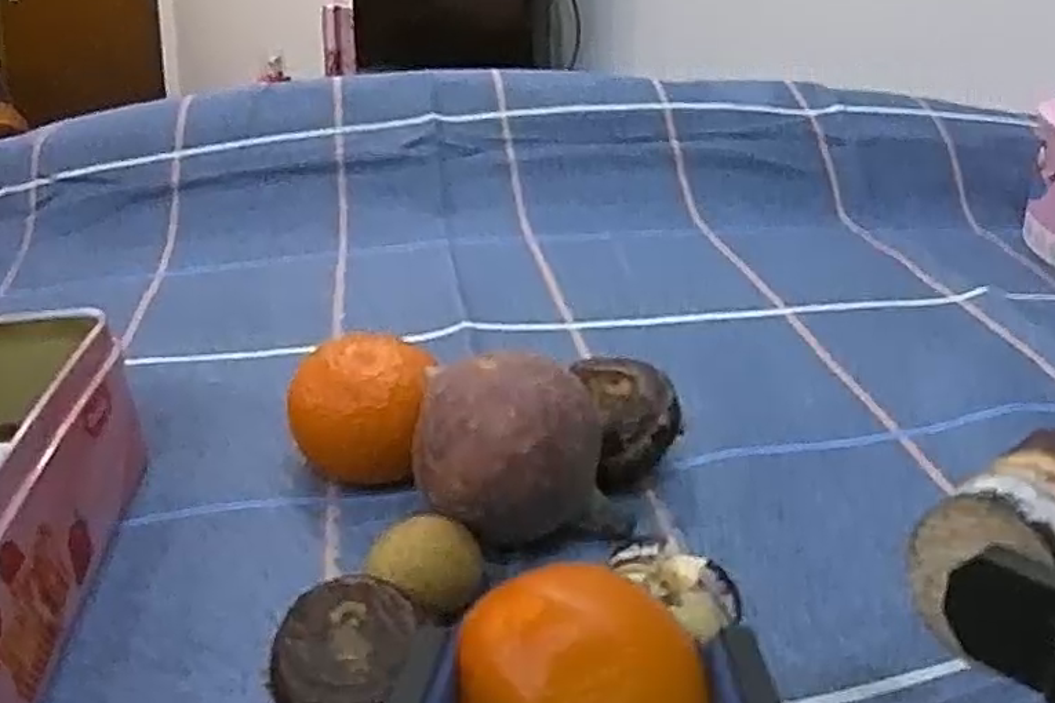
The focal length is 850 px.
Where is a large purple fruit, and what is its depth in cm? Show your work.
Position in the image: (510, 426)
Opposite edges: (508, 352), (508, 547)
Size in pixels = 547 - 352 = 195 px
Actual size ≈ 4.6 cm
Distance = focal length · actual size / size in pixels = 850 · 4.6 / 195 = 20.1 cm
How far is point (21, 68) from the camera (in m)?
3.15
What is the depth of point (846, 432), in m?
0.27
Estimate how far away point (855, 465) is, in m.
0.25
